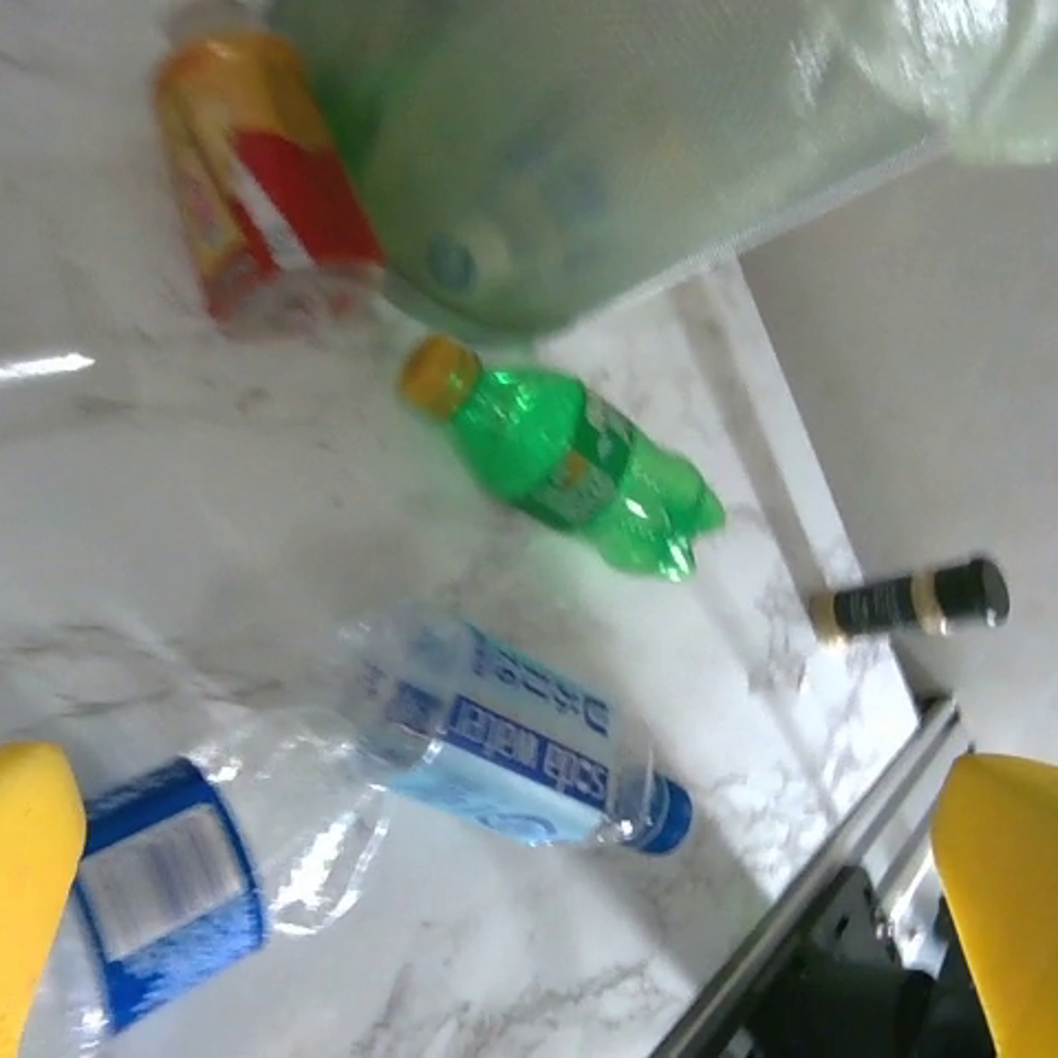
**Question:** In this photo, which edge of the green bottle @ [567, 452] faces toward the small dark bottle @ [909, 596]: left or right?
**Answer:** Right

**Question:** Which way does the red-labelled bottle @ [258, 188] slide in the picture if it's pulled away from the green bottle @ [567, 452], left or right?
**Answer:** Left

**Question:** If the small dark bottle @ [909, 596] got shoved away from the red-labelled bottle @ [258, 188], would it move to the right from the camera's view?
**Answer:** Yes

